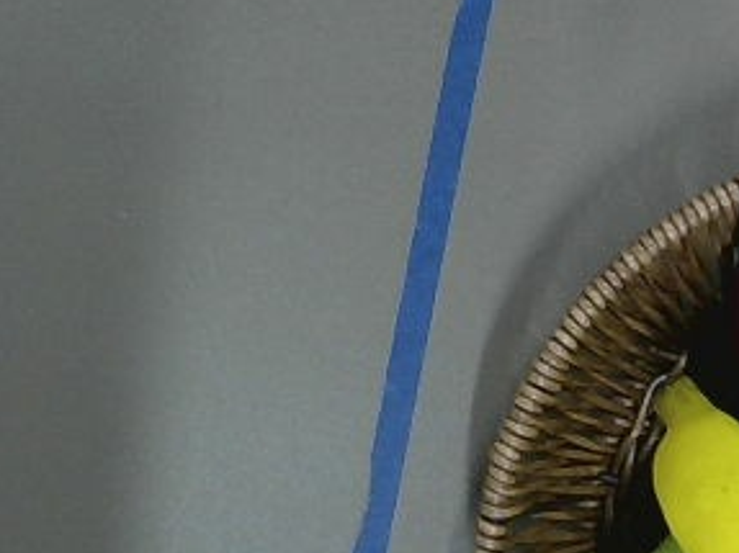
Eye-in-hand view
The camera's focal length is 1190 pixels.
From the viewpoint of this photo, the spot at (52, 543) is 355 millimeters away.
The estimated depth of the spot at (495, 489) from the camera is 319 millimeters.
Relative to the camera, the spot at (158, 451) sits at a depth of 353 millimeters.
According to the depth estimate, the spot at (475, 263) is 352 millimeters from the camera.
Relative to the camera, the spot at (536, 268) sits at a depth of 353 millimeters.
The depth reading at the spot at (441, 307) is 353 millimeters.
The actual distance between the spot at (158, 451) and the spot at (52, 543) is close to 41 millimeters.
